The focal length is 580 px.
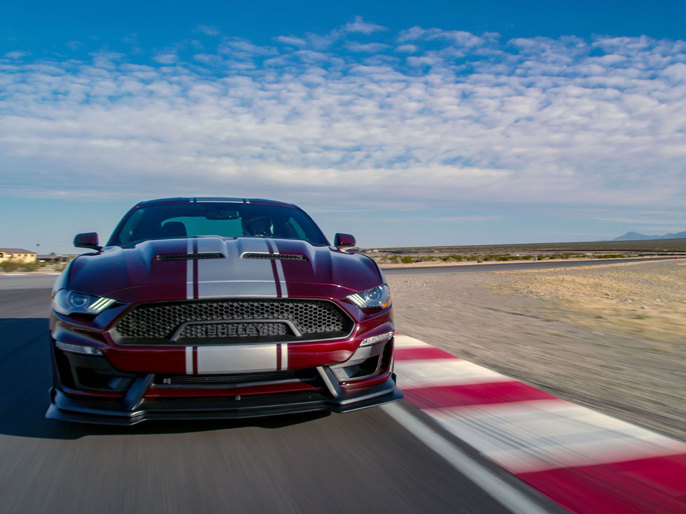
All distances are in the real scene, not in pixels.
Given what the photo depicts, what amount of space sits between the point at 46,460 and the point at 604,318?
8.85m

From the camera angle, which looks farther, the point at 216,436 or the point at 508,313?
the point at 508,313

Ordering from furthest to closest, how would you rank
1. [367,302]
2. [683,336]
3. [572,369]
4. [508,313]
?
[508,313] → [683,336] → [572,369] → [367,302]

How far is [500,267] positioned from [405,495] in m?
35.9

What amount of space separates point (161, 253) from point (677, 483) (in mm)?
2873

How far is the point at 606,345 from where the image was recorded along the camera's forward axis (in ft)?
22.4

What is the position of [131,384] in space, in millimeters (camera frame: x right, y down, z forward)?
(-1047, 633, 2830)

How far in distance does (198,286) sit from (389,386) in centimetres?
123

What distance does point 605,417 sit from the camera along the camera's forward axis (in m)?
3.64

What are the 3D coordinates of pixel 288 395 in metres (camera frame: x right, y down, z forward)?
(-0.28, 0.72, 2.98)

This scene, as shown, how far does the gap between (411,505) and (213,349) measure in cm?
117

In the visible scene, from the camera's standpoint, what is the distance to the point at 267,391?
2.94 metres

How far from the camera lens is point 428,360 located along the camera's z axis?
5.33 meters

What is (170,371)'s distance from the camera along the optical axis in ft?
9.20

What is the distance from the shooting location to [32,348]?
5933mm

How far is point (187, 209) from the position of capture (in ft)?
15.7

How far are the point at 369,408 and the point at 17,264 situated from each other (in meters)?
41.3

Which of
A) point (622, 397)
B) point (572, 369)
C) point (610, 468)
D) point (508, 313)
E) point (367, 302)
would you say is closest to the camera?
point (610, 468)

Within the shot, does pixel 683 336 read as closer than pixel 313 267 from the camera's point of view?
No

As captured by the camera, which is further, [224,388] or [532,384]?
[532,384]

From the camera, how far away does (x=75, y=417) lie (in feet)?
9.31

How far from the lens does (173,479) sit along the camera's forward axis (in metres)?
2.59

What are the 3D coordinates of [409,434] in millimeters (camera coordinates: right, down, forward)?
(375, 1000, 3266)
